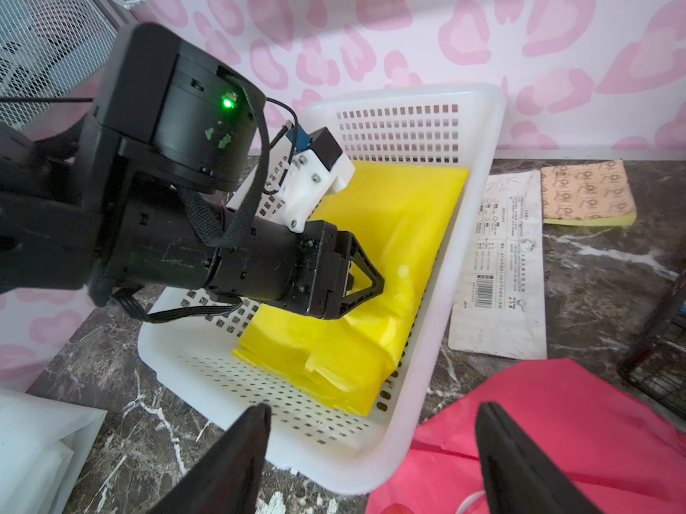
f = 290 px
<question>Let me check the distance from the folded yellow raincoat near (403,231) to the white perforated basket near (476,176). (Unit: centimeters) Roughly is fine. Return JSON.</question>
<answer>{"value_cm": 9}</answer>
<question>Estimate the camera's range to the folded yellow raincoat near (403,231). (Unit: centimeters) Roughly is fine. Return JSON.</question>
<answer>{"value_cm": 30}</answer>
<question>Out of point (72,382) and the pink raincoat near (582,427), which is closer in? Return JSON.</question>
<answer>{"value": "pink raincoat near (582,427)"}</answer>
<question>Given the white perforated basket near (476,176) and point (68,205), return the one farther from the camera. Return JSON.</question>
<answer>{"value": "white perforated basket near (476,176)"}</answer>
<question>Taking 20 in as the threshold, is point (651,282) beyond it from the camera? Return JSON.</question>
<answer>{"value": false}</answer>
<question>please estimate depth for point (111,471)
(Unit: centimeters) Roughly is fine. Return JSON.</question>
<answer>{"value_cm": 35}</answer>
